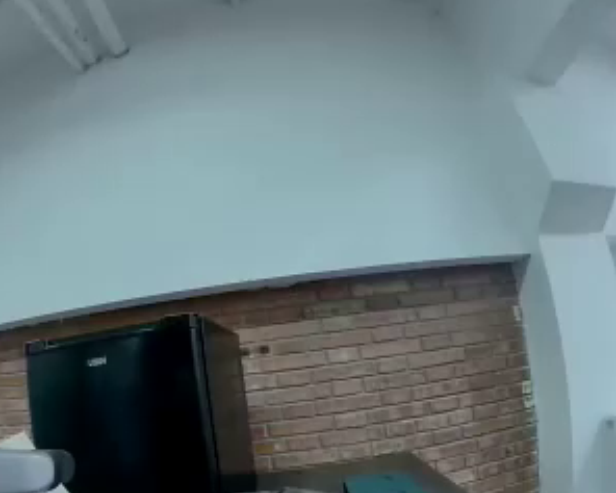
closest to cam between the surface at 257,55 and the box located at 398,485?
Should be the box located at 398,485.
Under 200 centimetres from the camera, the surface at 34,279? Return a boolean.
True
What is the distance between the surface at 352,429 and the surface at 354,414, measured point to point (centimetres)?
Just about 5.4 centimetres.
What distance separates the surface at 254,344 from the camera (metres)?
Somewhere near 1.082 metres.
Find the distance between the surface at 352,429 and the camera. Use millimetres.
It's roughly 974 millimetres from the lens.
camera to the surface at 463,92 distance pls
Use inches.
Roughly 56.7 inches from the viewpoint.
